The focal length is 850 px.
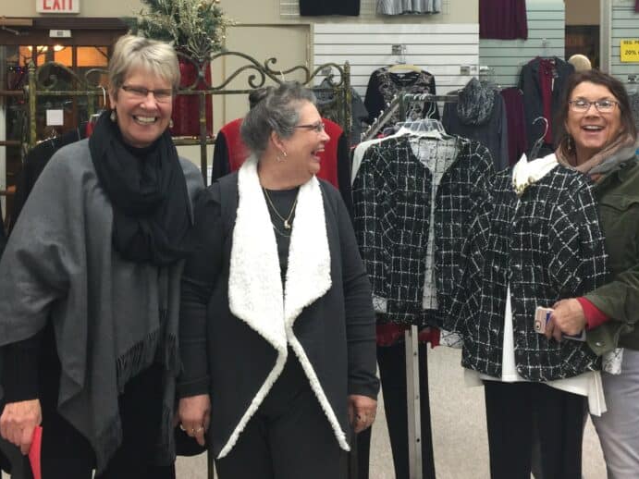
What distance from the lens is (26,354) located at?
206cm

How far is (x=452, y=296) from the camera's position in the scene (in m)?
3.01

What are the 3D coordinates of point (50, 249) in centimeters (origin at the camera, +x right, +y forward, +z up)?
(-65, 204, -2)

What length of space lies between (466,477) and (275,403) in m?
1.88

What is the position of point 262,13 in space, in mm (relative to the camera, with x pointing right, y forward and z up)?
(-529, 7800, 2085)

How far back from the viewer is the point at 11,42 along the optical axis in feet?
25.1

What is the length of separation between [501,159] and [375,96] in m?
1.26

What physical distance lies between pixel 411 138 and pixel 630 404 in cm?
131

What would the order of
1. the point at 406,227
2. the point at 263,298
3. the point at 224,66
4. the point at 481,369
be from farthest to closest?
1. the point at 224,66
2. the point at 406,227
3. the point at 481,369
4. the point at 263,298

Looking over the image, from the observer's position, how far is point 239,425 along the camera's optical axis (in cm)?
218

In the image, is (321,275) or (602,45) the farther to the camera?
(602,45)

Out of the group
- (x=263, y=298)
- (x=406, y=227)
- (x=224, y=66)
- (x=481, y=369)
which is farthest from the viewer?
(x=224, y=66)

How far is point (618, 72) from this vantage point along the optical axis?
8809 millimetres

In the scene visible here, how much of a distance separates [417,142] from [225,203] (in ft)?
3.90

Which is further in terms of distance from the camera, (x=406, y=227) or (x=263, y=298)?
(x=406, y=227)

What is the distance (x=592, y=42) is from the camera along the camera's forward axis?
9131mm

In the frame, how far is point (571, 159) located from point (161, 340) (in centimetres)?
138

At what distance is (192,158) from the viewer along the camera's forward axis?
769 cm

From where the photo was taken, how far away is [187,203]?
2.25 meters

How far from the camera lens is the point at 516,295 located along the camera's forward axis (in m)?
2.54

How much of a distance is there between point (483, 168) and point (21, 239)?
5.86 feet

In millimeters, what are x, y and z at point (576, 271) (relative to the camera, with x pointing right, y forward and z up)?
(753, 2470, -93)

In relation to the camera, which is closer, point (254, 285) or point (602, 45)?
point (254, 285)
